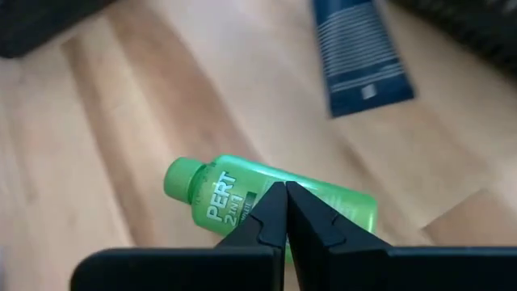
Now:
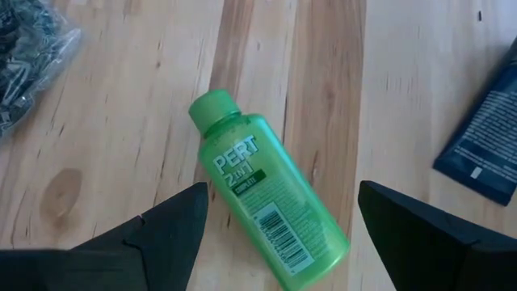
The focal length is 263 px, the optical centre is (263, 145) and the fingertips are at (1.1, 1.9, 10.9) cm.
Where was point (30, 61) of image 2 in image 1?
out of view
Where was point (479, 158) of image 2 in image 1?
[357, 79]
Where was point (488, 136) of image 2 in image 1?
[346, 59]
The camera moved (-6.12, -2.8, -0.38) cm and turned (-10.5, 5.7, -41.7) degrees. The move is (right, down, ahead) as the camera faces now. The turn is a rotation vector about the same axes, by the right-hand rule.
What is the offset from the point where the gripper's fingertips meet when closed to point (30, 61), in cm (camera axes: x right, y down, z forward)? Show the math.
Same point in image 1: out of view, so can't triangulate
Depth ≈ 13.2 cm
Right of the camera ≈ -11.9 cm
Down from the camera ≈ -4.2 cm
Offset = (right, down, depth) - fingertips = (-11.9, -4.2, 13.2) - (1.1, 1.9, 10.9) = (-13.0, -6.1, 2.3) cm
Between the fingers? no
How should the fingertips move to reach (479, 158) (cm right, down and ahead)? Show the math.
Same point in image 1: (357, 79)
Lens distortion: small
Corrected for the turn = (357, 79) rotated by (10.5, -5.7, 41.7) degrees = (370, 105)
Shift in x = 370 - 479 = -109 px
Pixels from centre = 370 - 263 = 107 px
Depth = (focal length · move right - pixels from centre · move ahead) / shift = (263 · (-6.12) - 107 · (-0.38)) / (-109) = (-1609.56 - (-40.66)) / (-109) = -1568.9 / (-109) = 14.4 cm
Right of the camera ≈ 12.0 cm
Down from the camera ≈ 0.7 cm
Offset = (right, down, depth) - fingertips = (12.0, 0.7, 14.4) - (1.1, 1.9, 10.9) = (10.9, -1.2, 3.5) cm
Between the fingers? no
